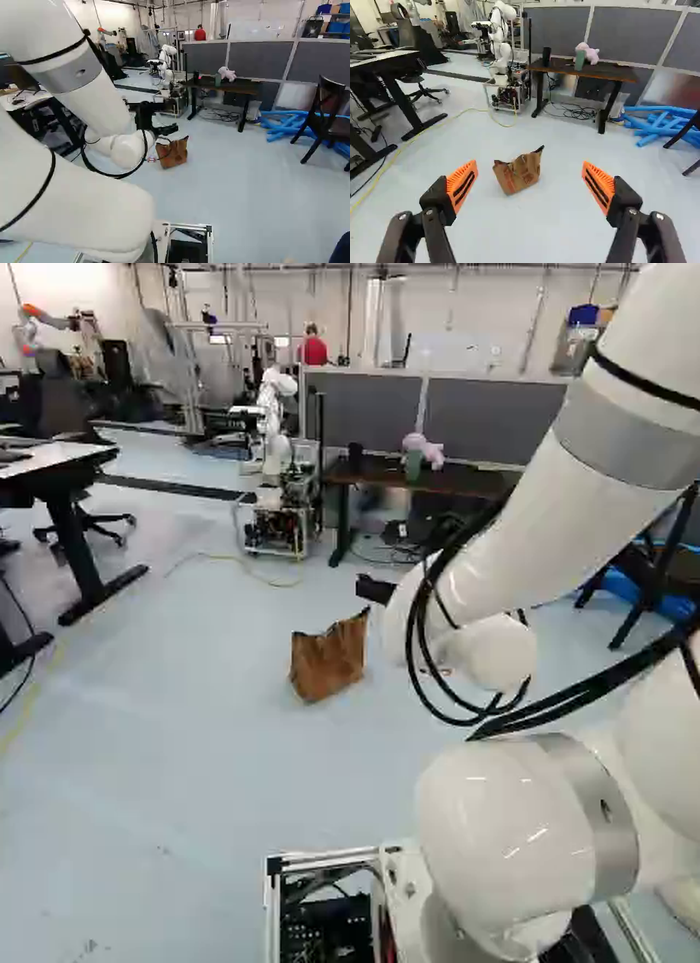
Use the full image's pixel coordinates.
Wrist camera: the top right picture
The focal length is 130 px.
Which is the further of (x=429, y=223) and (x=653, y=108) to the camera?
(x=653, y=108)

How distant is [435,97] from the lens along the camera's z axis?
6.745 feet

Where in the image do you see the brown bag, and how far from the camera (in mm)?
(518,171), 901 mm

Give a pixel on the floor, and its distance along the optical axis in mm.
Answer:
[560, 230], 819 mm

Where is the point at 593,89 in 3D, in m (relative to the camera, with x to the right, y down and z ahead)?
(0.821, -0.598, 1.686)

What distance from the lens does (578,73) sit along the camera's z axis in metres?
1.260

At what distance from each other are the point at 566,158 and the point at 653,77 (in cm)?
148.2

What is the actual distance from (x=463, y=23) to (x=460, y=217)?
25.956 ft

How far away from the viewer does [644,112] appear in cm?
173.5

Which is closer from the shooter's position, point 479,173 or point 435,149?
point 479,173

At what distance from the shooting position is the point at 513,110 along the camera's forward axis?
1.755m

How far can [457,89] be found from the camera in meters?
2.493

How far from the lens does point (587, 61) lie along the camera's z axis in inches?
59.06

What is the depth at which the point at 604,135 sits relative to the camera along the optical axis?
150.3cm

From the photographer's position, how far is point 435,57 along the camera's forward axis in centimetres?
377.4

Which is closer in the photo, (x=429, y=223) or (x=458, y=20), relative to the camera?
(x=429, y=223)

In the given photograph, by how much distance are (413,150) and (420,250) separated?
945 mm

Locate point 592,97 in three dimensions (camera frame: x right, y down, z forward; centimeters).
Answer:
(91.2, -55.1, 188.9)

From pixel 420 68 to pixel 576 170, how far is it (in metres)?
2.251
